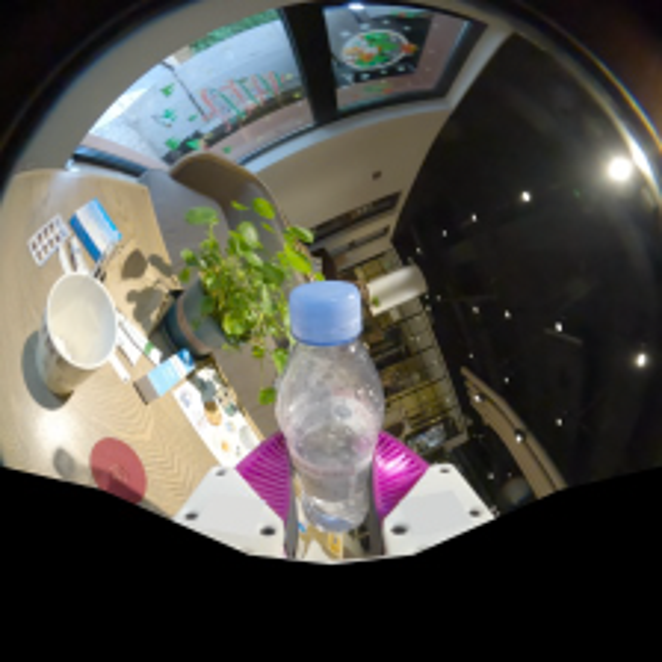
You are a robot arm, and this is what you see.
Input: I want the one farther from the camera, the leafy green potted plant seen at column 249, row 273 or point column 226, row 155.
(A) the leafy green potted plant seen at column 249, row 273 (B) point column 226, row 155
Output: B
Input: Checking: how far is point column 415, row 270 from my camera right now?
(A) 9.38 m (B) 5.05 m
Output: B
Input: Looking at this photo, what's the depth of point column 509, row 432?
(A) 1.87 m (B) 3.52 m
Output: B
Input: Point column 314, row 158 or point column 243, row 217, farther from camera?
(A) point column 314, row 158 (B) point column 243, row 217
Output: A
Input: What's the z-distance of point column 190, row 202 from the camera?
(A) 0.54 m (B) 0.31 m (C) 0.95 m
Output: C
Input: i need the depth for point column 391, row 243
(A) 2.67 m (B) 1.81 m (C) 5.82 m (D) 3.94 m
Output: C
Input: I need the actual distance from the leafy green potted plant seen at column 249, row 273 to point column 391, row 243, not the on-screen one.
(A) 9.93 m (B) 3.60 m (C) 5.98 m
Output: C
